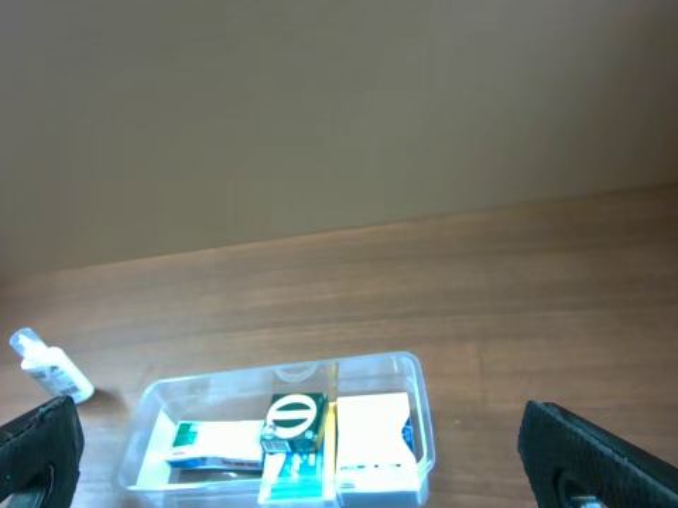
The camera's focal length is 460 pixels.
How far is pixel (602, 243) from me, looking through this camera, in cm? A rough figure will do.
69 cm

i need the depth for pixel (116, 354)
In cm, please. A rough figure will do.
72 cm

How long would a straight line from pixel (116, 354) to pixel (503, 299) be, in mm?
602 mm

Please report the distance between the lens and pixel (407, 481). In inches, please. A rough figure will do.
17 in

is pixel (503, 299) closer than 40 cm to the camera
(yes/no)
No

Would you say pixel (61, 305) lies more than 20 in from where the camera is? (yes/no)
Yes

